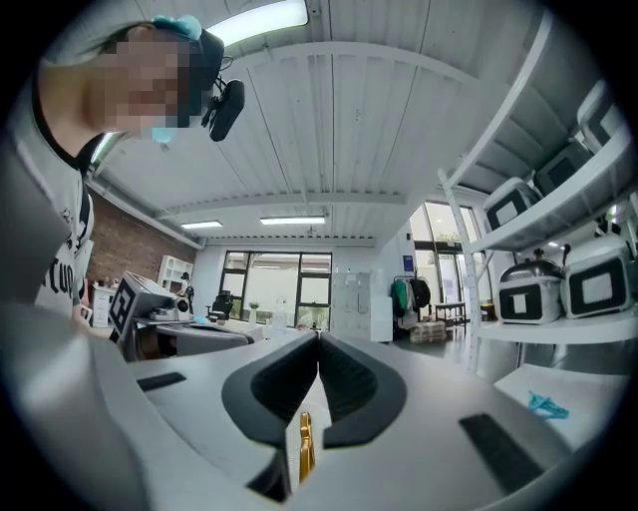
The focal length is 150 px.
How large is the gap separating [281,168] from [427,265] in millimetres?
3928

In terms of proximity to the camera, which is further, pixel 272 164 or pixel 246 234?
pixel 246 234

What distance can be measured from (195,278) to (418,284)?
584.3cm

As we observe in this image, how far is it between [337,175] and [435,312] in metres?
3.296

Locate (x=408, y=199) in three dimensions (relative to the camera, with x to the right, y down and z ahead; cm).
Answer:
(140.3, -89.2, 207.6)

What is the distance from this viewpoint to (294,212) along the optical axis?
9.164ft

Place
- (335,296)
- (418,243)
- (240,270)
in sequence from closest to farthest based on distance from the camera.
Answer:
(335,296) → (418,243) → (240,270)

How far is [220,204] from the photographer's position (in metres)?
2.359

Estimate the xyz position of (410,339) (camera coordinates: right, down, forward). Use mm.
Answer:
(1693, 1554, 2324)

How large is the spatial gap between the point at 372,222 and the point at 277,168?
6.836 feet

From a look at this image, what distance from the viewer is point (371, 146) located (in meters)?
1.452

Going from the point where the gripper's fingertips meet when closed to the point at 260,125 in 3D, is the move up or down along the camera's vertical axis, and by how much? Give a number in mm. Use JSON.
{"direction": "up", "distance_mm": 1428}

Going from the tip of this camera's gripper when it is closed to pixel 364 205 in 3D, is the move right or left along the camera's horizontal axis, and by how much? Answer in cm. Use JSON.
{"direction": "right", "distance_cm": 71.9}

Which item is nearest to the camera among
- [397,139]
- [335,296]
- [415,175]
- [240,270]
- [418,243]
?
[397,139]

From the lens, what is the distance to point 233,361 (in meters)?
0.056

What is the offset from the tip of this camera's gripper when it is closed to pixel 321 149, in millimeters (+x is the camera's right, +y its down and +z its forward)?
(39, -1297, 1431)

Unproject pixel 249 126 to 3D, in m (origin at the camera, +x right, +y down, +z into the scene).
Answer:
(-0.734, -1.379, 1.220)

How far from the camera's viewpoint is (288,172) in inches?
73.95

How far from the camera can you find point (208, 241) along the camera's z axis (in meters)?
3.967

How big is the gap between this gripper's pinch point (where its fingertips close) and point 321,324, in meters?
3.703

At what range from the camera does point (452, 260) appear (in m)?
3.306

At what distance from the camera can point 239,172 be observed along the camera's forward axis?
1830 millimetres

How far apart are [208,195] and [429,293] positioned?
4.700m

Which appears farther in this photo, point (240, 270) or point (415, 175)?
point (240, 270)

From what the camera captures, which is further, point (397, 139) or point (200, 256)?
point (200, 256)

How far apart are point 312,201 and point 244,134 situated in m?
1.273

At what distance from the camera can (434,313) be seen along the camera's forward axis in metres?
2.648
